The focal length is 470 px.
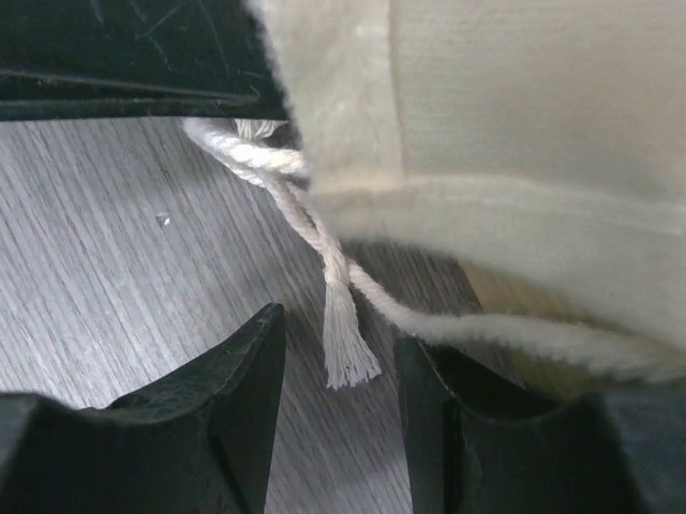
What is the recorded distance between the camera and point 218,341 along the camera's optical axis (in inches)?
5.99

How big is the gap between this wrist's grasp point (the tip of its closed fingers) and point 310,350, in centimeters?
1.6

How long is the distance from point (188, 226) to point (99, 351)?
0.159 ft

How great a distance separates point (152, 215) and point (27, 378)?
0.208 ft

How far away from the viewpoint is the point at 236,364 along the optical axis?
0.095 meters

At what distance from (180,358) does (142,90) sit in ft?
0.312

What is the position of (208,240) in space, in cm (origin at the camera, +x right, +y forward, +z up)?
(-4.4, 15.3, 0.5)

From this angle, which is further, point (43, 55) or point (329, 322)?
point (329, 322)

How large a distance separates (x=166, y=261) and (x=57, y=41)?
8.7 centimetres

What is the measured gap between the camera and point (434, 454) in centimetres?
7.6

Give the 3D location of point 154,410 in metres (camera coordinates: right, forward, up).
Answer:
(-0.027, 0.067, -0.023)

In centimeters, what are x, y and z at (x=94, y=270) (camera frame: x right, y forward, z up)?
(-7.9, 14.8, -0.4)

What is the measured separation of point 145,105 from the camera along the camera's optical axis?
0.264 ft

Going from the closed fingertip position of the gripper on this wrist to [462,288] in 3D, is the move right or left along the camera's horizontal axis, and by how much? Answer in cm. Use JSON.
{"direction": "right", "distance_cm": 4.4}

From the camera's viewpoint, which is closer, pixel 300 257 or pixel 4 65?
pixel 4 65

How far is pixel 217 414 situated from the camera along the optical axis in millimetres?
70

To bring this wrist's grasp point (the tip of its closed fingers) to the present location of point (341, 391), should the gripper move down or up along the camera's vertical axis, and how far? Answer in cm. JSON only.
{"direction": "down", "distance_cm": 2.6}

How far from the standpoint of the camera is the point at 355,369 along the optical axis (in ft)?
0.515

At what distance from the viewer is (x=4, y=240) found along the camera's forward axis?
145mm

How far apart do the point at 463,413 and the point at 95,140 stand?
0.465ft

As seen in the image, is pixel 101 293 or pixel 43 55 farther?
pixel 101 293

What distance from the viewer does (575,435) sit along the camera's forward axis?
37 mm

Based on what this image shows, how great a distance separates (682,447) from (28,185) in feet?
0.565

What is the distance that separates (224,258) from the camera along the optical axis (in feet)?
0.504

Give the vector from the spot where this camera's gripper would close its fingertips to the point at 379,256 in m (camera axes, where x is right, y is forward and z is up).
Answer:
(0.014, 0.011, 0.020)
